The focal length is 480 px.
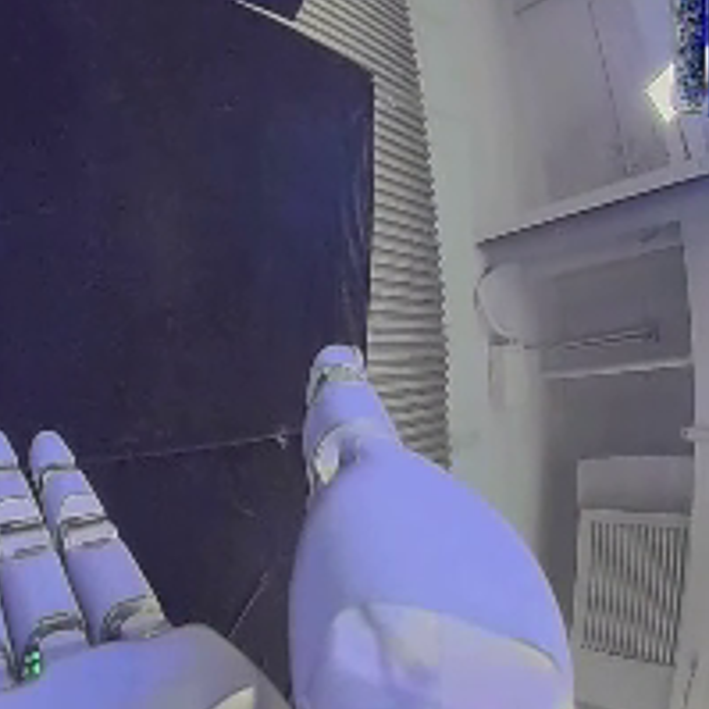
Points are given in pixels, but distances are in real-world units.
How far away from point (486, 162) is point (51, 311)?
1.92 metres

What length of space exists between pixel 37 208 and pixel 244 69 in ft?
1.66

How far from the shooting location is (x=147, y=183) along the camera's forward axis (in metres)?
0.73

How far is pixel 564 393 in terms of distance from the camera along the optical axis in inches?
86.37

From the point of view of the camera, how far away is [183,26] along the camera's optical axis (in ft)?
2.60

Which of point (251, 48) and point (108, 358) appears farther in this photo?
point (251, 48)

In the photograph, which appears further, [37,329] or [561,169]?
[561,169]

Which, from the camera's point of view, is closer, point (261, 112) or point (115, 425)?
point (115, 425)

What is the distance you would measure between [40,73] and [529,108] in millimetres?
2551

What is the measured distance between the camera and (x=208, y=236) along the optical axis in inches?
32.46

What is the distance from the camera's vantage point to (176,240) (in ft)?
2.53

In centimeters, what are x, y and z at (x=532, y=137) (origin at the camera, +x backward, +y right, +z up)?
(-253.1, 100.6, 90.3)

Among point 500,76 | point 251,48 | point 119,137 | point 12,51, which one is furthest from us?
point 500,76

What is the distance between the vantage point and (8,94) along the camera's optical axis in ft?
1.78

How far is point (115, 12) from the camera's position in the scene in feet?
2.23

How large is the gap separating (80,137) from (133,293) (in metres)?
0.22

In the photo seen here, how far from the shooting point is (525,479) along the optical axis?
207.1cm

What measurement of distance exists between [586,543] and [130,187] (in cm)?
198.6

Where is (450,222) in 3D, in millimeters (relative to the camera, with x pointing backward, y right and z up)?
(-1815, 369, 384)

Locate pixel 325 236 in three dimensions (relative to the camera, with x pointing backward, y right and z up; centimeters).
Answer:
(-108.1, -5.9, 21.0)

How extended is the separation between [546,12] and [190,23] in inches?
91.89

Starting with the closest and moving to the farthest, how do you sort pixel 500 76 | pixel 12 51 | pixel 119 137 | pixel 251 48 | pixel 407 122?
pixel 12 51 → pixel 119 137 → pixel 251 48 → pixel 407 122 → pixel 500 76

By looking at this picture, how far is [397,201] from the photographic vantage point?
5.087 feet
